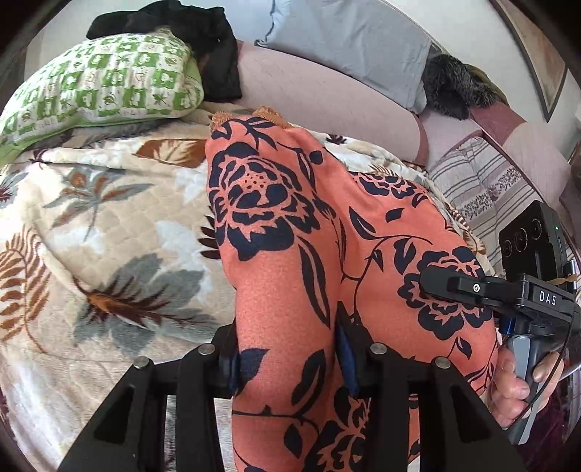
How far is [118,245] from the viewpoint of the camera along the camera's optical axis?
7.23 inches

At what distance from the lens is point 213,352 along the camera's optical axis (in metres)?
0.076

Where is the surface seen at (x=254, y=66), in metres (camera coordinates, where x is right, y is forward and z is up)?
(-0.082, 0.385, 0.426)

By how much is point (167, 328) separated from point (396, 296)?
6.80 inches

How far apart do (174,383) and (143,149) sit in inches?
13.72

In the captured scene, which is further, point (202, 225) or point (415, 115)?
point (415, 115)

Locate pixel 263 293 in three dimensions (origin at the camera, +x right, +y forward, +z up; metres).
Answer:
(-0.011, 0.090, -0.018)

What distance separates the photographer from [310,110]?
1.562 feet

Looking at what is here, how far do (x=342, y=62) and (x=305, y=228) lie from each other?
676 mm

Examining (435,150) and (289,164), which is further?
(435,150)

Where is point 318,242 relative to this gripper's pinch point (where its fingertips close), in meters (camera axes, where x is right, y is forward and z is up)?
(0.015, -0.019, 0.038)

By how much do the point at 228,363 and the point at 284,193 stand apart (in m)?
0.087

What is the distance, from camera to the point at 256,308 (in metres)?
0.088

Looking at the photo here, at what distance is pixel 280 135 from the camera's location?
0.443 feet

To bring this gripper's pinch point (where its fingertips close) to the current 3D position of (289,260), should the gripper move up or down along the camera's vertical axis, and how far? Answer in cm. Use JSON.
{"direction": "up", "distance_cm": 3.0}

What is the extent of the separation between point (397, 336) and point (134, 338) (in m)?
0.200

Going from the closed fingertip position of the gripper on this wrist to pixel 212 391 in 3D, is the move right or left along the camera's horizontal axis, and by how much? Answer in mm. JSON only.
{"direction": "left", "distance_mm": 28}

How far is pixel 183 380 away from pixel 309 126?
1.888 feet

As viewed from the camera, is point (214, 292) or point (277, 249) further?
point (214, 292)

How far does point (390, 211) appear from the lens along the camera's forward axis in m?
0.183

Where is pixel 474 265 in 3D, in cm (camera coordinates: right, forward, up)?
(14.6, 13.0, -1.3)

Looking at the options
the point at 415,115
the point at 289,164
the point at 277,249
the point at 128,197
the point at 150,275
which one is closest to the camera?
the point at 277,249

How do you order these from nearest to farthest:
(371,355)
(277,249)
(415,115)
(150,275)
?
(371,355) → (277,249) → (150,275) → (415,115)

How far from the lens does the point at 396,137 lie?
585 mm

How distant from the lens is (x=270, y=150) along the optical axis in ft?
0.429

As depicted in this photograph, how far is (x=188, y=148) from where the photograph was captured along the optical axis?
308 mm

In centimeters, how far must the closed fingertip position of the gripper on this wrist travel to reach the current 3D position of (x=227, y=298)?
9.5
